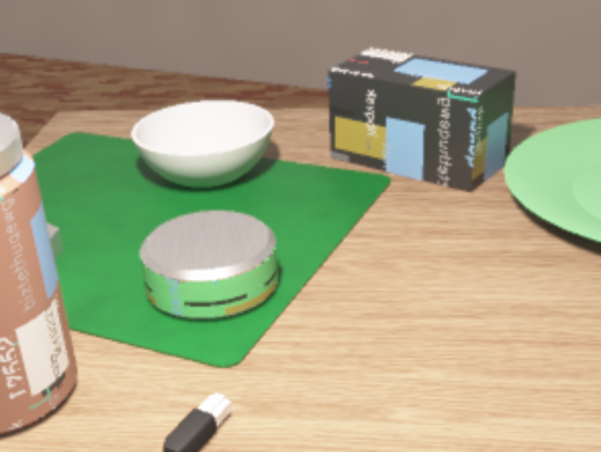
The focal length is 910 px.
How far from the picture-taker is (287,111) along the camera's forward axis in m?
0.854

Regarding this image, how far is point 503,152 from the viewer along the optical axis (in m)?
0.715

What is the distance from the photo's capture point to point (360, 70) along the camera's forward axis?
71.3cm

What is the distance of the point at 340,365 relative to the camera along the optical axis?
505mm

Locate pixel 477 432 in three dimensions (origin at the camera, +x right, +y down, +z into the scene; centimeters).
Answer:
(8.8, 10.3, 45.2)

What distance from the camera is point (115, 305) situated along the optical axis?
56.6 cm

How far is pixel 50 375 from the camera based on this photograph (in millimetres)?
464

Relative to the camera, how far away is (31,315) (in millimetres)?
444

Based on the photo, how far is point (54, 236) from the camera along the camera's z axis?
619 mm
